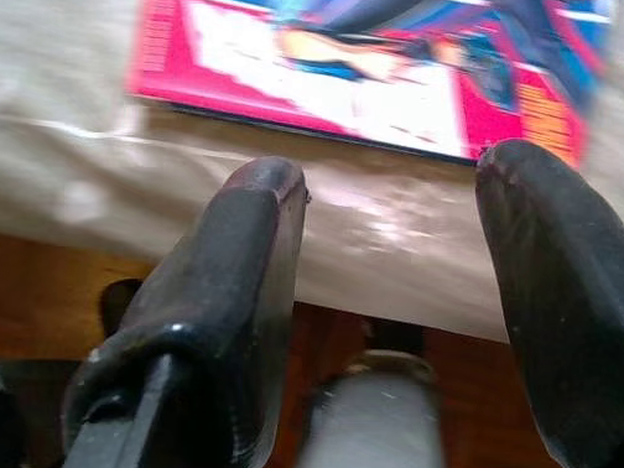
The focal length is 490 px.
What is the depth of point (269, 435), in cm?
7.0
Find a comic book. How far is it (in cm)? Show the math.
Position in the image: (448, 43)
Edge pixels: (141, 30), (603, 47)
Apparent span = sqrt((603 - 141)**2 + (47 - 30)**2) = 462 px
True span ~ 22.5 cm
Depth = focal length * true span / apparent span = 490 * 22.5 / 462 = 23.9 cm
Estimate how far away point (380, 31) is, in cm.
23.5
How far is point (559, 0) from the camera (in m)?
0.23
